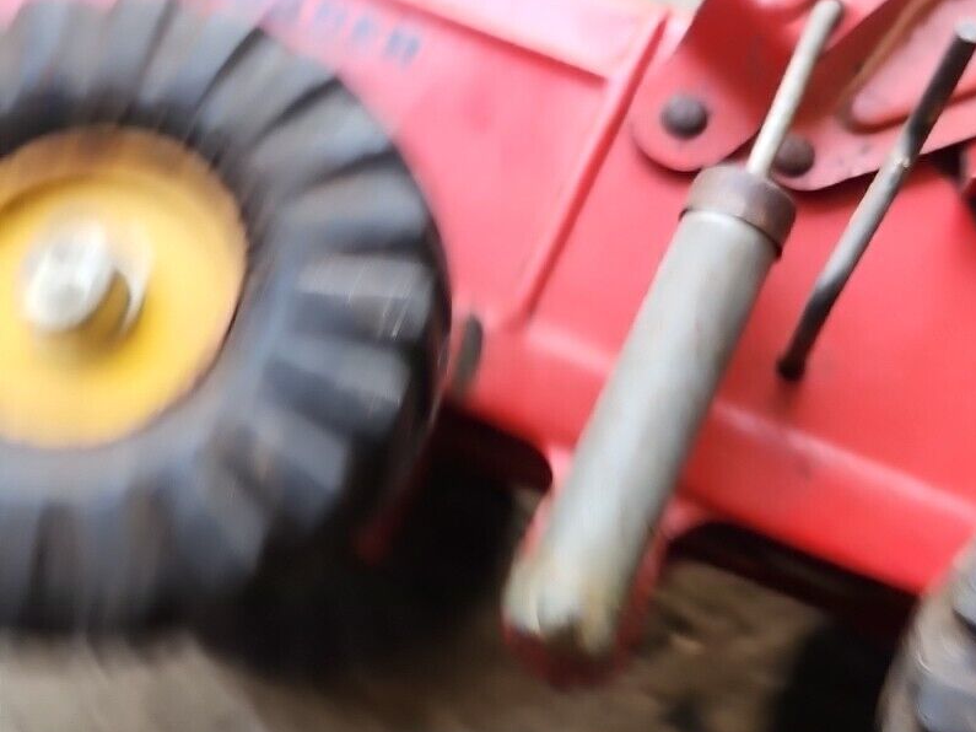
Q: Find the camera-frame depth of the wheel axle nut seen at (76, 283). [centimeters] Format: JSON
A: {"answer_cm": 35.9}
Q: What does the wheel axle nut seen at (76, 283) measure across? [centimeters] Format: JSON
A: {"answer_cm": 1.6}
